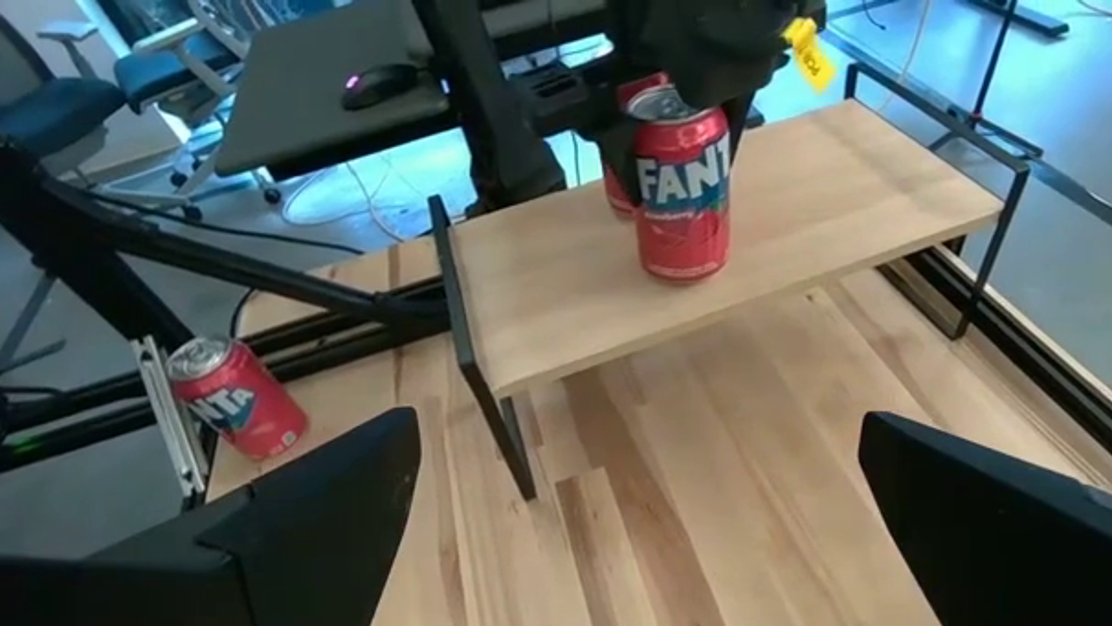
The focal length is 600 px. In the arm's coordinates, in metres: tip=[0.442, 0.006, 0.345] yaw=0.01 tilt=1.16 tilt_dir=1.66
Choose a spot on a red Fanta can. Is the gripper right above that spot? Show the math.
Red Fanta can: at (626, 89)
Spot straight below the gripper: below the picture
Error right in the picture: about -0.003 m
Error up in the picture: about 0.286 m
Picture right, in the arm's axes = (cos(yaw), sin(yaw)) = (cos(0.01), sin(0.01)) = (1.000, 0.010)
Picture up, in the arm's axes = (-sin(yaw), cos(yaw)) = (-0.010, 1.000)
Move = error right * picture right + error up * picture up = -0.003 * (1.000, 0.010) + 0.286 * (-0.010, 1.000) = (-0.006, 0.286) m
New position = tip + move = (0.442, 0.006) + (-0.006, 0.286) = (0.436, 0.292) m
Distance to move = sqrt((-0.006)^2 + 0.286^2) = 0.286 m
Lined up (within 0.02 m)? 0.286 >= 0.02, so no
